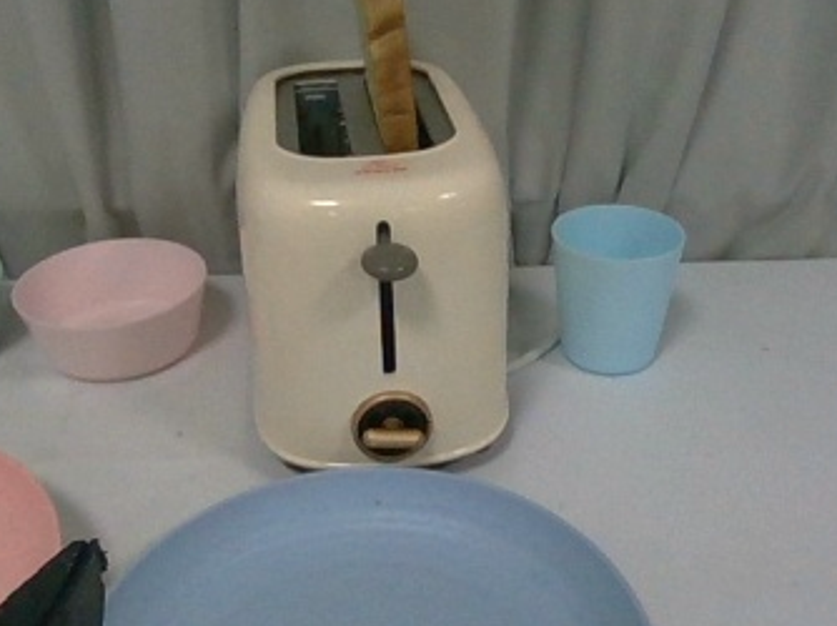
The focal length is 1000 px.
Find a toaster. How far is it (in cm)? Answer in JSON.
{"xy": [374, 246], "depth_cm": 44.6}
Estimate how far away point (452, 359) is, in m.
0.487
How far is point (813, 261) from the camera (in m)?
0.729
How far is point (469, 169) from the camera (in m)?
0.464
